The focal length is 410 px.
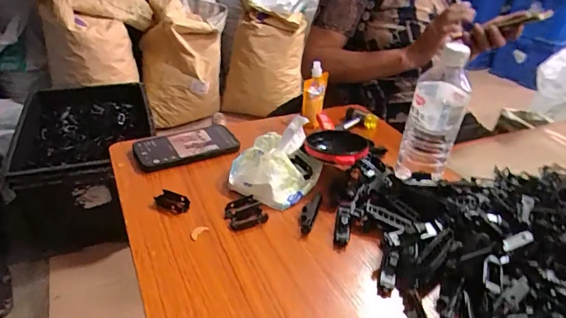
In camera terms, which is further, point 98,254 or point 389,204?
point 98,254

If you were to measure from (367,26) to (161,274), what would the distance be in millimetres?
729

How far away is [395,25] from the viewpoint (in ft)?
3.055

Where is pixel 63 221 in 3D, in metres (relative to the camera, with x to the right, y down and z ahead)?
(-0.889, 0.254, 1.656)

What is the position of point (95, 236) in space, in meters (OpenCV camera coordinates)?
(-0.745, 0.307, 1.629)

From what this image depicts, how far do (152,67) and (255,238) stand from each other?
1.753m

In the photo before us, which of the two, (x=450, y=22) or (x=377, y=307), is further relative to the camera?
(x=450, y=22)

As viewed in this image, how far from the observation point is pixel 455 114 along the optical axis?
542 mm

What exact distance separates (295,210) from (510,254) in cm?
26.1

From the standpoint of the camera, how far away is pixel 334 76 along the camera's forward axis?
959 mm

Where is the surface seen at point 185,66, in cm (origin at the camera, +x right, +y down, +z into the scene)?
(-47.8, -45.2, 201.8)

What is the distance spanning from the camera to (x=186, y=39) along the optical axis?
2.056 metres

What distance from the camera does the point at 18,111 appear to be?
72.55 inches

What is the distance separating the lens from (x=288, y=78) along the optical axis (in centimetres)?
219.2

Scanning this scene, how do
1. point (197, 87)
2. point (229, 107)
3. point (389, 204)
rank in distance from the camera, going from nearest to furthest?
1. point (389, 204)
2. point (197, 87)
3. point (229, 107)

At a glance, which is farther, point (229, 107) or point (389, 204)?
point (229, 107)

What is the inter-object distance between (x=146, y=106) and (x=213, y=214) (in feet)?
4.085

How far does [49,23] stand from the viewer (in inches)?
67.70

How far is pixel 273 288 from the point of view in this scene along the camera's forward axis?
44.9cm

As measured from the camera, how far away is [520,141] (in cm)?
76.5

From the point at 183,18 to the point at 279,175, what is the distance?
5.376 ft

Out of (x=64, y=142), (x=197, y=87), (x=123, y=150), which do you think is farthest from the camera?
(x=197, y=87)

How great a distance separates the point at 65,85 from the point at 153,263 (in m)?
1.592
